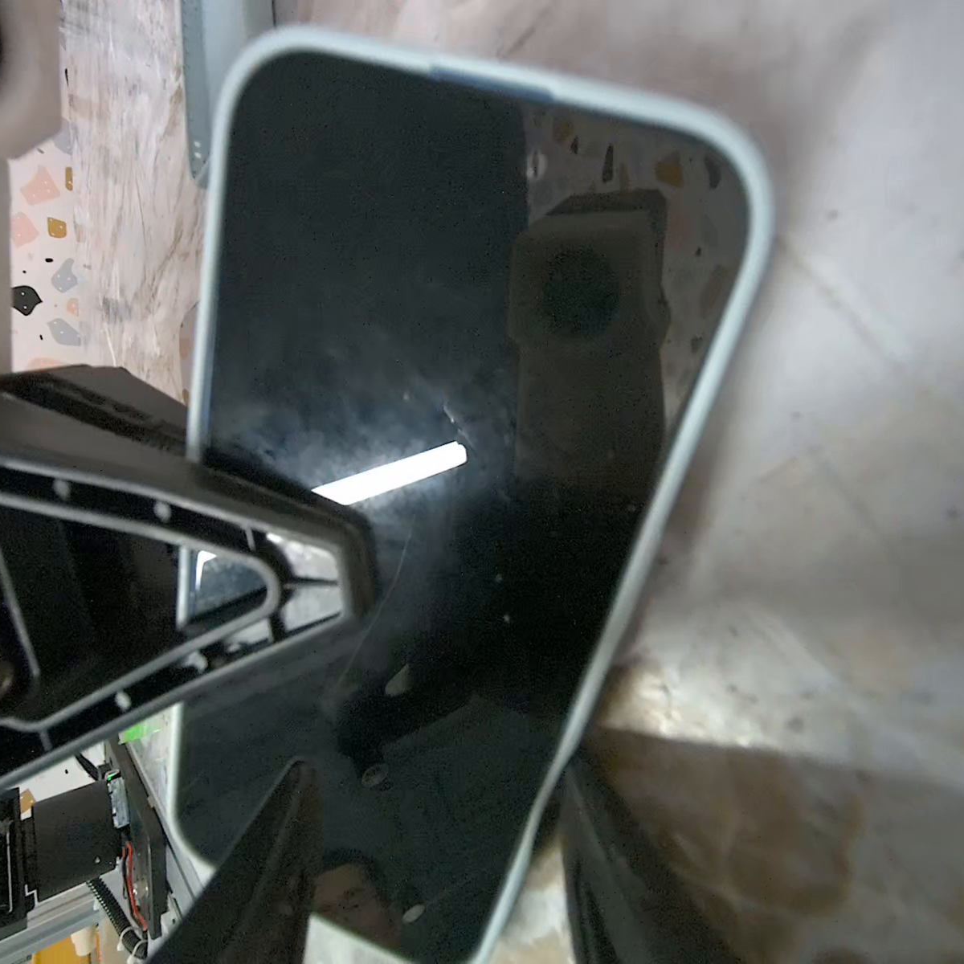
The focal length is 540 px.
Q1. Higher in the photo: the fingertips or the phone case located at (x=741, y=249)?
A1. the phone case located at (x=741, y=249)

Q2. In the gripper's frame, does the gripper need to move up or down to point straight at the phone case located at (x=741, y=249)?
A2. up

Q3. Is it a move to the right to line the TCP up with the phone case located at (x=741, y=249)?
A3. yes

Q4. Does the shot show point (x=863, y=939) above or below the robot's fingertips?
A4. below

